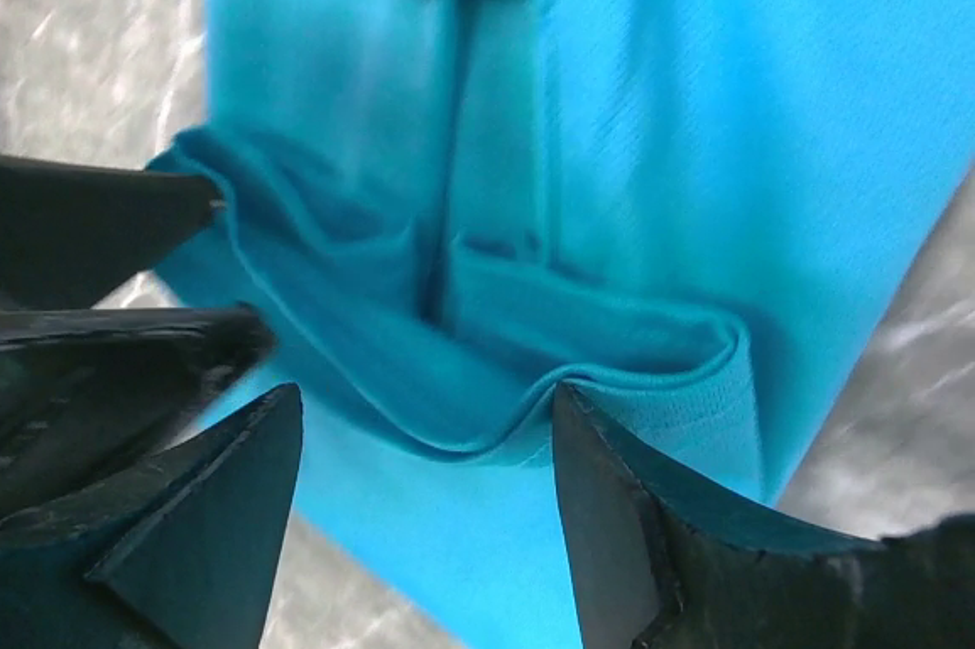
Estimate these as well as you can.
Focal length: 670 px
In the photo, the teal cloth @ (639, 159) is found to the right of the gripper.
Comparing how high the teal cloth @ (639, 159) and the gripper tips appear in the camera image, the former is higher.
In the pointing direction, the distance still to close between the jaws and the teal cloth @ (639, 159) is 0.037m.
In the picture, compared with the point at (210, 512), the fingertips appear higher.
